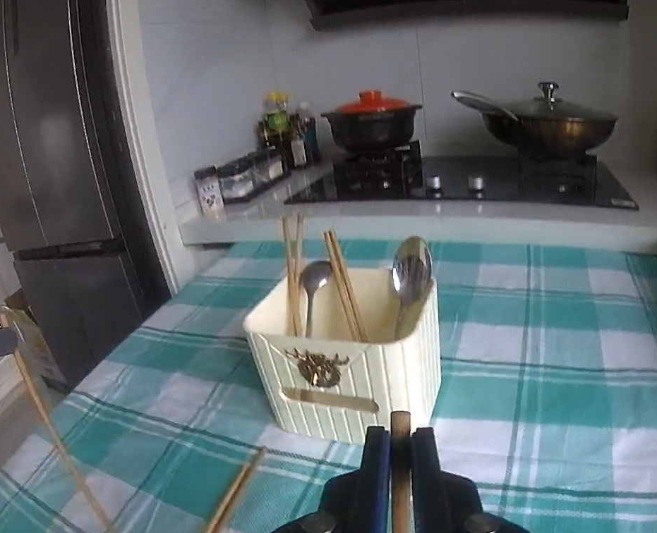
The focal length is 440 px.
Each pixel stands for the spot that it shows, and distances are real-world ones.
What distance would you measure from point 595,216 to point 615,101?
1.959ft

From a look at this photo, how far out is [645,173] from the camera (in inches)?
35.49

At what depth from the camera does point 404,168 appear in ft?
3.30

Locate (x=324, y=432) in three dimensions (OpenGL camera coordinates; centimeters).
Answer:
(-0.6, -16.0, -39.9)

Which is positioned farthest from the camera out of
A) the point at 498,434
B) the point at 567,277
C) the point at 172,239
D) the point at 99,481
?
the point at 172,239

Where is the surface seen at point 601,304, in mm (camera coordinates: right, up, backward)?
(377, -45, -517)

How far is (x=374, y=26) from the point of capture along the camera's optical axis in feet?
3.85

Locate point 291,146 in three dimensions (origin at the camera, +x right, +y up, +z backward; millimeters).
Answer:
(-122, 369, -1306)

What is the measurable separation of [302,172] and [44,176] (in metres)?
0.81

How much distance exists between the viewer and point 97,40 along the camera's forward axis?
78.9 centimetres

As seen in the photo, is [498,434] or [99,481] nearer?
[498,434]

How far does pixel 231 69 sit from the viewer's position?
45.16 inches

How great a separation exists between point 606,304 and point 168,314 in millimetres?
700

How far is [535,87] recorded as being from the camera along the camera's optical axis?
1.06 meters

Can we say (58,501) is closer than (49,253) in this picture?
Yes

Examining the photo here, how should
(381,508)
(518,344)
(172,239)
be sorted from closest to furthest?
(381,508)
(518,344)
(172,239)

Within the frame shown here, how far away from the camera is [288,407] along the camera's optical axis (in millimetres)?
401

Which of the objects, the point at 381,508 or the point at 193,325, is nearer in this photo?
the point at 381,508

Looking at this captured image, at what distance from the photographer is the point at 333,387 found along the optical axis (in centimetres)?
36.2

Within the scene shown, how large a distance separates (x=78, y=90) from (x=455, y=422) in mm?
1082

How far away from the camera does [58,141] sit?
99.3 cm

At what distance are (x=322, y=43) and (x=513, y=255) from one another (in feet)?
3.15

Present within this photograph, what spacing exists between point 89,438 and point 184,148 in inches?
29.31
